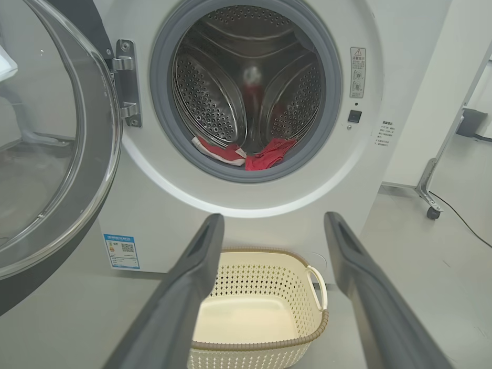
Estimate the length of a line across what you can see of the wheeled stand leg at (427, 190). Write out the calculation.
True size: about 22.9 cm
Edges: (425, 168), (431, 219)
Size in pixels = sqrt((431 - 425)^2 + (219 - 168)^2) = 51 px
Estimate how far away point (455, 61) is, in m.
0.904
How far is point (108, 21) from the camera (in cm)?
34.4
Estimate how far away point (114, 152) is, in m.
0.287
